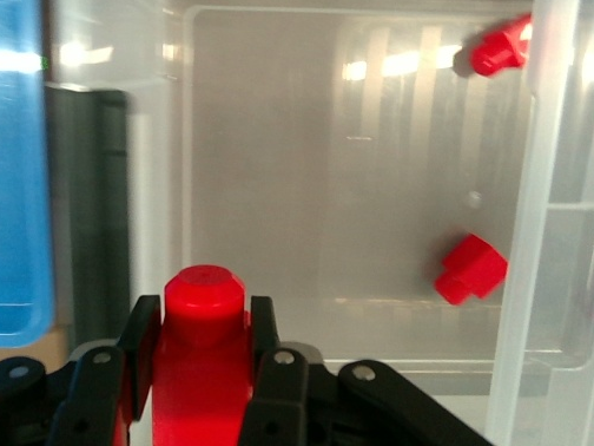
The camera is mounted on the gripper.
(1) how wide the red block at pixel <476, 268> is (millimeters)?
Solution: 57 millimeters.
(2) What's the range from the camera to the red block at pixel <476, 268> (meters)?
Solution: 0.368 meters.
